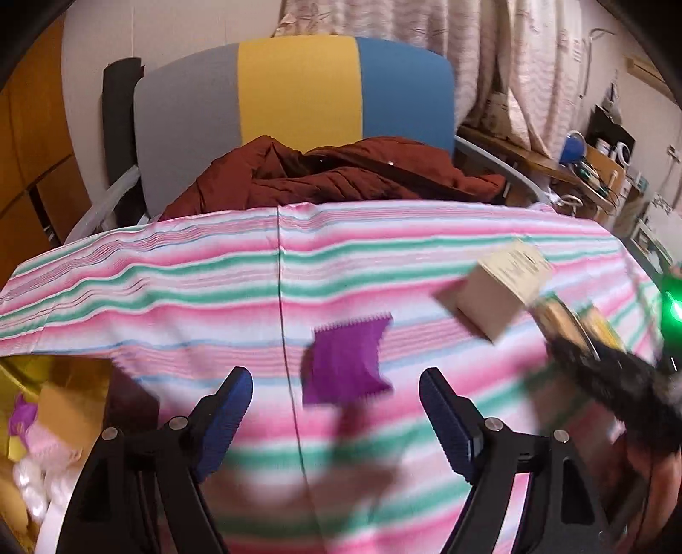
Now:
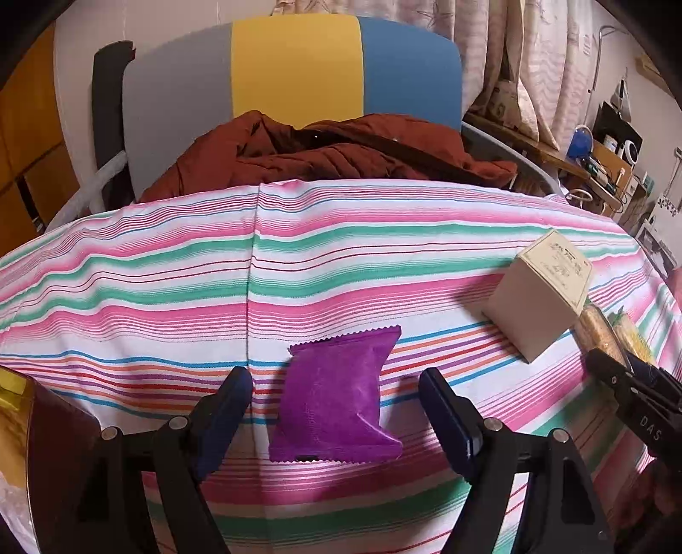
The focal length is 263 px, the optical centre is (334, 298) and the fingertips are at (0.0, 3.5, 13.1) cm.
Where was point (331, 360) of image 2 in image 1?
[343, 341]
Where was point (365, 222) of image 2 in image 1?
[366, 239]
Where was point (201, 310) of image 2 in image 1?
[244, 308]
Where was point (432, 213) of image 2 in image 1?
[420, 230]
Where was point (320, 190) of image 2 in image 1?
[328, 212]
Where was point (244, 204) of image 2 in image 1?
[268, 225]
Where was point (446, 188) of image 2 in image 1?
[433, 207]
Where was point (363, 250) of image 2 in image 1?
[365, 261]
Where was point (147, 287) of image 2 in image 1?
[194, 291]
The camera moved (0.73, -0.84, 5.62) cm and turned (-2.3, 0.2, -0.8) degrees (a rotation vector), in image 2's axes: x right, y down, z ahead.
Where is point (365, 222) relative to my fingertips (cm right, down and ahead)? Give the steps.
Same point in image 1: (366, 239)
Lens distortion: small
Corrected for the turn = (366, 239) rotated by (2.3, -0.2, 0.8) degrees = (366, 228)
Parallax in y = 228 - 222 = 6 px, too small to triangulate
Depth ≈ 20.6 cm
Right of the camera ≈ 2.4 cm
Down from the camera ≈ -6.2 cm
From the fingertips = (right, down, depth) - fingertips = (2.4, -6.2, 20.6) - (0.0, 3.5, 13.1) = (2.4, -9.7, 7.5) cm
If I closed now, would that point be between the fingertips? no
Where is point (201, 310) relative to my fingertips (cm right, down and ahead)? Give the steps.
Same point in image 1: (244, 308)
Lens distortion: too large to triangulate
Depth ≈ 14.2 cm
Right of the camera ≈ -7.9 cm
Down from the camera ≈ 0.8 cm
From the fingertips = (right, down, depth) - fingertips = (-7.9, 0.8, 14.2) - (0.0, 3.5, 13.1) = (-7.9, -2.7, 1.1) cm
If I closed now, would that point be between the fingertips? no
